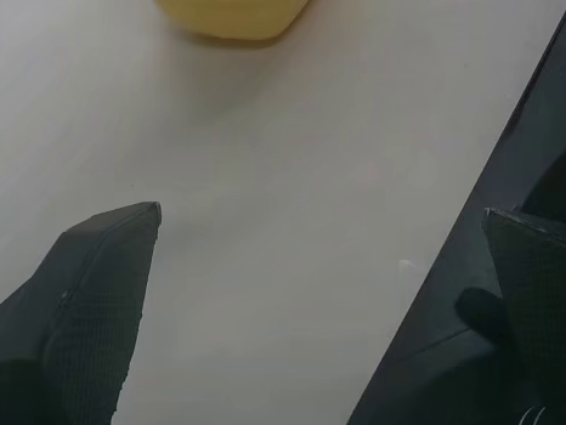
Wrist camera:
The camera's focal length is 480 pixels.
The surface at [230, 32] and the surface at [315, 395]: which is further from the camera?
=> surface at [230, 32]
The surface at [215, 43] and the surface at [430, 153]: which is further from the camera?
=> surface at [215, 43]
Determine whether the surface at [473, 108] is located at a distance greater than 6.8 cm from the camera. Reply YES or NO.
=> YES
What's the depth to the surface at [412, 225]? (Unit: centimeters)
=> 14.7
